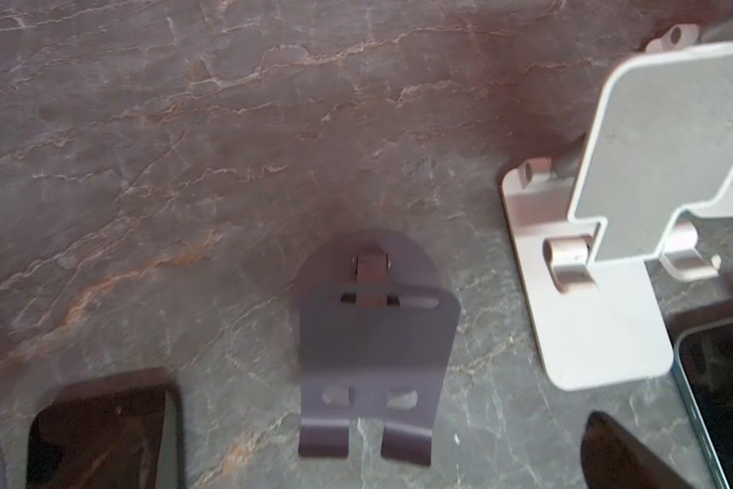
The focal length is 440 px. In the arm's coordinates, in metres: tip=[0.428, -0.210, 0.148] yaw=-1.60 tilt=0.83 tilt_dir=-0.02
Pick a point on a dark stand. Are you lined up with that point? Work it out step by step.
Dark stand: pixel (377, 356)
Where the gripper would land if lowered straight down: (362, 407)
Gap right in the image: about 0.006 m
Gap up in the image: about 0.019 m
Image right, in the arm's axes = (cos(yaw), sin(yaw)) = (cos(-1.60), sin(-1.60)) = (-0.029, -1.000)
Image up, in the arm's axes = (-sin(yaw), cos(yaw)) = (1.000, -0.029)
Move = gap right * image right + gap up * image up = 0.006 * (-0.029, -1.000) + 0.019 * (1.000, -0.029) = (0.019, -0.007) m
Goal = tip + move = (0.428, -0.210) + (0.019, -0.007) = (0.447, -0.217) m
Length of the move = sqrt(0.019^2 + (-0.007)^2) = 0.02025 m
Lined up (within 0.02 m)? 0.02025 >= 0.02, so no
